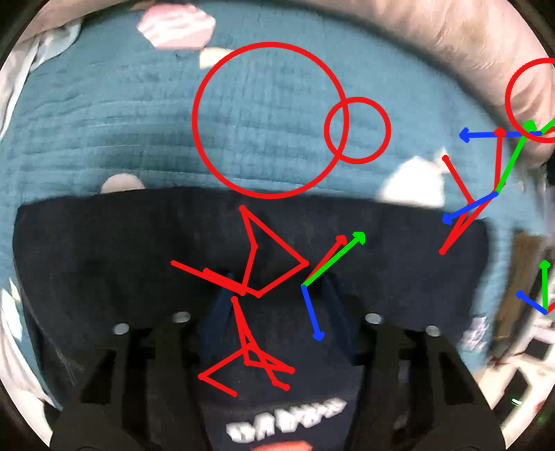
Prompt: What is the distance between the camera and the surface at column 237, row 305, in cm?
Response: about 11.3 centimetres

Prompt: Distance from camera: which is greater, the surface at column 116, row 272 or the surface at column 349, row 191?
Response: the surface at column 349, row 191

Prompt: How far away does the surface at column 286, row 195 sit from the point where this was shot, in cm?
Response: about 11.7 centimetres

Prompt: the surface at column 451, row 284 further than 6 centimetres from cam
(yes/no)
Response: yes

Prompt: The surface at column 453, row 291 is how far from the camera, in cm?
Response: about 14.8 centimetres

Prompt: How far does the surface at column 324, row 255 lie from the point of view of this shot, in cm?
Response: about 12.1 centimetres

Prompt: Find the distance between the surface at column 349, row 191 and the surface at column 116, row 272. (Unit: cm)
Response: about 15.5 centimetres

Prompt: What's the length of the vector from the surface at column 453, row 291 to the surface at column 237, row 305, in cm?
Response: about 20.0 centimetres

